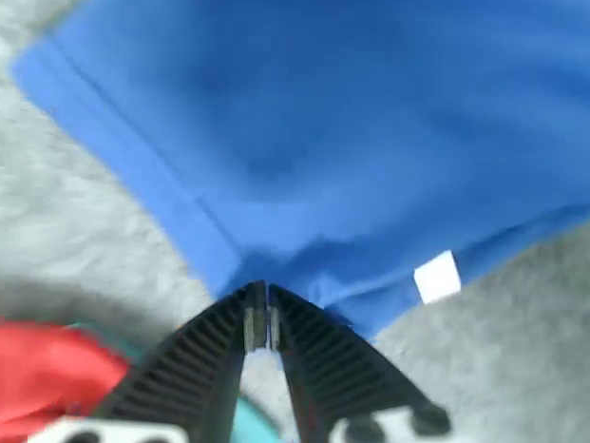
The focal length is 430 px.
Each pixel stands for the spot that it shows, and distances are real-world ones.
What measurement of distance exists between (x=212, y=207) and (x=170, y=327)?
0.056 m

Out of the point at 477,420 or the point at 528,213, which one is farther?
the point at 477,420

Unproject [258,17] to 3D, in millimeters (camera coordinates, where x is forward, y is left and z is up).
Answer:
(139, 12, 66)

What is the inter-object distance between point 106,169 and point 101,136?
0.040 feet

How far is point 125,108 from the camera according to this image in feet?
0.496

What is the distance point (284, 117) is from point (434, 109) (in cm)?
5.1

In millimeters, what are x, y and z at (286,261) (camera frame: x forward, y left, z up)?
(163, 3, -15)

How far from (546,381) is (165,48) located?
0.199 m

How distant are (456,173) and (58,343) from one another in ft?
0.503

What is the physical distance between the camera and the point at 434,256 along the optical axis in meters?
0.159

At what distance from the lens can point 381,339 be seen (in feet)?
0.584

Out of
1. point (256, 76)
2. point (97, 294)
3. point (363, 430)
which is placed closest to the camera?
point (363, 430)

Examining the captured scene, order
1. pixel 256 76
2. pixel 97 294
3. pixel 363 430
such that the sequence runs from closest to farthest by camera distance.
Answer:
pixel 363 430, pixel 256 76, pixel 97 294

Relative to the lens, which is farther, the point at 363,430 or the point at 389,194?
the point at 389,194

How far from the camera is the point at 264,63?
0.143 m

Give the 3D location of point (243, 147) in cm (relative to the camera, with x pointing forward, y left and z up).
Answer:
(15.2, 1.8, 2.6)

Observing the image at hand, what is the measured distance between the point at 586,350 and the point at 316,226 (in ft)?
0.406

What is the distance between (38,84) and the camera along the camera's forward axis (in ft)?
0.489

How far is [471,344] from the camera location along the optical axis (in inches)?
6.98

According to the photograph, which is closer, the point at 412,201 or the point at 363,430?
the point at 363,430

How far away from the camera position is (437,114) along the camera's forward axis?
145 millimetres

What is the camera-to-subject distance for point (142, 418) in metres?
0.078

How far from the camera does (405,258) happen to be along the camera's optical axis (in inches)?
6.24
